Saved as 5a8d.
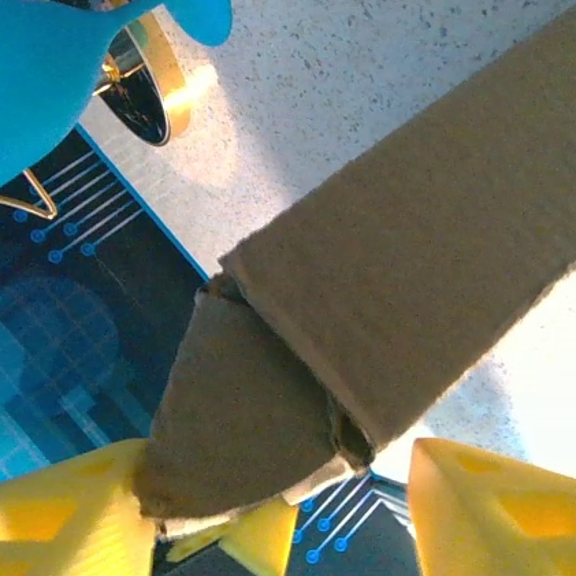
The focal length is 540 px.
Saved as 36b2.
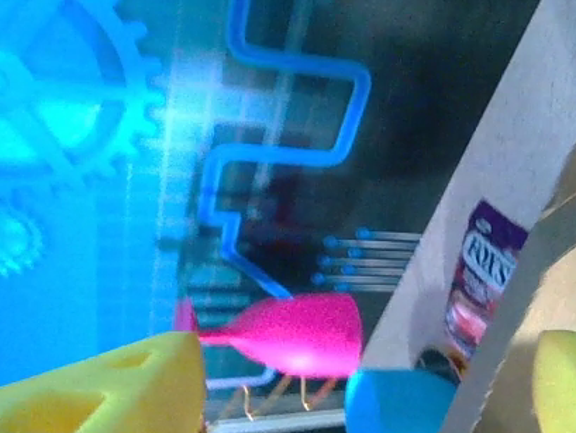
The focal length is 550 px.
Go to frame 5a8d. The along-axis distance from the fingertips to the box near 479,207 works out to 0.9 inches.
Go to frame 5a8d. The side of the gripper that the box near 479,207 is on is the right.
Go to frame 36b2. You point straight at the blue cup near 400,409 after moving 1.2 inches right and 12.2 inches down.
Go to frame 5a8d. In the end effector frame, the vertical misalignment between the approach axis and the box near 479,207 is 1.6 inches up.
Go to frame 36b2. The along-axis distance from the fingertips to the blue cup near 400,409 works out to 9.4 inches.
